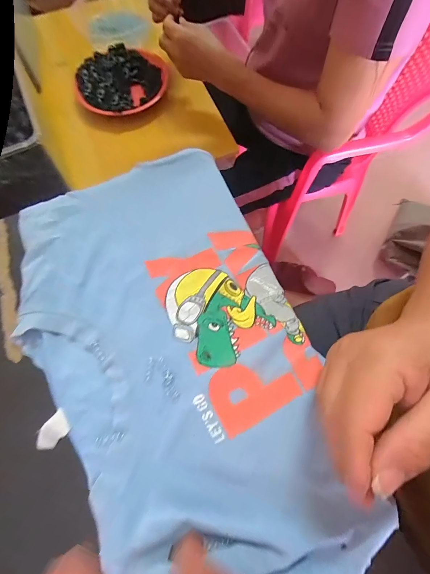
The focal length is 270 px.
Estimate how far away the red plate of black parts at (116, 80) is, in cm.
59.8
